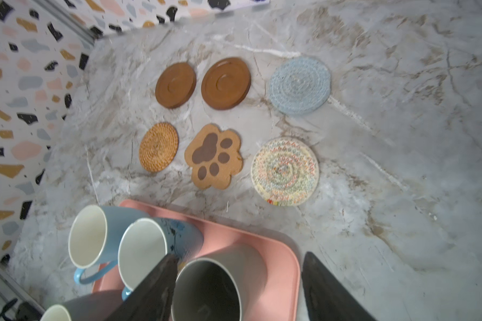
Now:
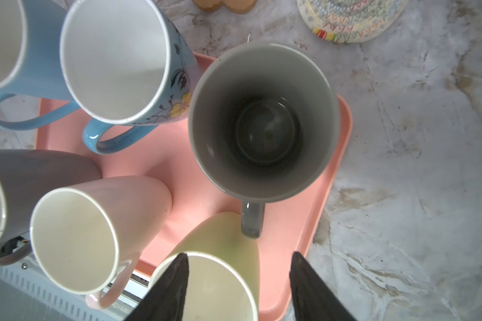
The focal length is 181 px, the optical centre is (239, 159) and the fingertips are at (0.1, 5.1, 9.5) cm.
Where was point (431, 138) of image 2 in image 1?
[369, 277]
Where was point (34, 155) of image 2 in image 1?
[92, 298]
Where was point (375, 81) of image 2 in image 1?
[313, 230]
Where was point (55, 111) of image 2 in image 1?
[107, 266]
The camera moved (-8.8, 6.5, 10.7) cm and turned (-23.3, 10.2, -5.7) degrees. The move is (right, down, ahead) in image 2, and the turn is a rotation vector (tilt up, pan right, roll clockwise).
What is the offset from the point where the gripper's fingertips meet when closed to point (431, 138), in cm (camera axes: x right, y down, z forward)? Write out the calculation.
Match in image 1: (369, 277)
Lens distortion: small
Corrected for the turn = (369, 277) rotated by (23.3, -10.2, 5.7) degrees = (304, 192)
Parallax in x = 304 − 431 = -127 px
Pixels from centre = 304 − 239 = 65 px
Depth = (focal length × move right − pixels from centre × move ahead) ÷ parallax = (181 × (-8.8) − 65 × 10.7) ÷ (-127) = (-1592.8 − 695.5) ÷ (-127) = -2288.3 ÷ (-127) = 18.0 cm
Right of the camera ≈ 19.2 cm
Down from the camera ≈ -1.9 cm
Offset = (right, down, depth) − fingertips = (19.2, -1.9, 18.0) − (0.1, 5.1, 9.5) = (19.1, -7.0, 8.5) cm
Is that point where the fingertips would close? no
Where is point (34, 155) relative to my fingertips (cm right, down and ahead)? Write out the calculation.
Match in image 1: (92, 298)
Lens distortion: small, but non-square pixels can throw off triangulation
Estimated depth ≈ 18.7 cm
Right of the camera = (x − centre x) × depth ÷ focal length = (34 − 239) × 18.7 ÷ 181 = -21.2 cm
Down from the camera = (y − centre y) × depth ÷ focal length = (155 − 159) × 18.7 ÷ 181 = -0.4 cm
Offset = (right, down, depth) − fingertips = (-21.2, -0.4, 18.7) − (0.1, 5.1, 9.5) = (-21.3, -5.5, 9.2) cm
Is that point where the fingertips would close? no
